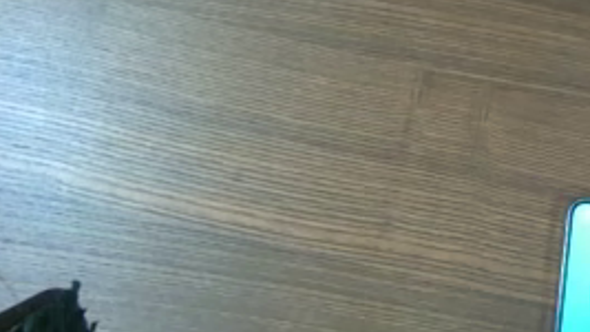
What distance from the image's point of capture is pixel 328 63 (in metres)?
0.372

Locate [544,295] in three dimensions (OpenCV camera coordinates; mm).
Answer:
(124, 65, 349)

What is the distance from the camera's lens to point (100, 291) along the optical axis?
366mm

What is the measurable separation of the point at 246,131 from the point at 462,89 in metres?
0.112

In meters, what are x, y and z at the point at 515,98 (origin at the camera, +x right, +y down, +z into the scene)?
(0.116, -0.035, 0.362)

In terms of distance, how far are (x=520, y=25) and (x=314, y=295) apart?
0.175 meters

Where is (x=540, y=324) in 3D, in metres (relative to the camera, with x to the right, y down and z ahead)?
(0.121, 0.078, 0.348)

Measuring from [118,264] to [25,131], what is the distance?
80mm

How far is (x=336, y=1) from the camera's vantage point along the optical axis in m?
0.376

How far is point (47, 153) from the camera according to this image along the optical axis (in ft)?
1.234

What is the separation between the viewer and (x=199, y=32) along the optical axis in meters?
0.379

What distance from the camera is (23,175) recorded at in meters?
0.375

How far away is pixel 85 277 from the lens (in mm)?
367

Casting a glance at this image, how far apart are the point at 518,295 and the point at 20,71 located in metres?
0.269

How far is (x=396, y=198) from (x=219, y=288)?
0.309 feet

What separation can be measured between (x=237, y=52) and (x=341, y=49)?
53 mm

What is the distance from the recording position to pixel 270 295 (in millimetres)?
359

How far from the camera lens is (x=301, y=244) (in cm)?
36.1
